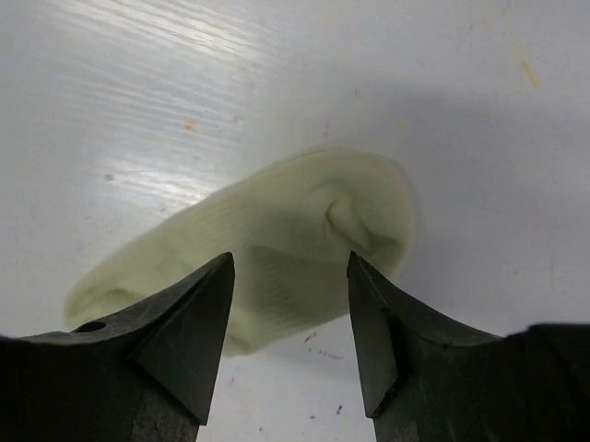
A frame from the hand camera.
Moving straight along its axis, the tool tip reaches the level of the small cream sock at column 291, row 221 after 2cm.
